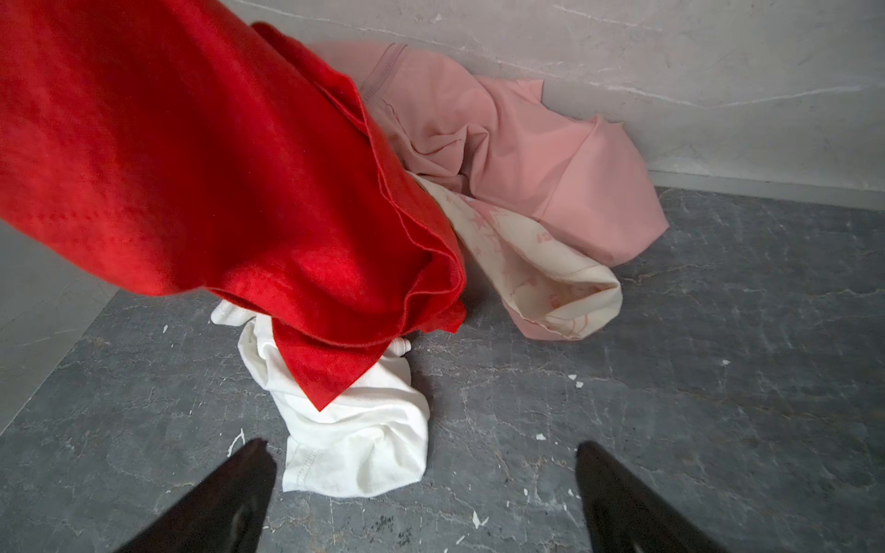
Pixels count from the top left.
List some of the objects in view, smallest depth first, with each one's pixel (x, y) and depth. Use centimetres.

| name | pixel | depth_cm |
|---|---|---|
| pink cloth | [587, 183] | 24.5 |
| white cloth | [371, 440] | 26.5 |

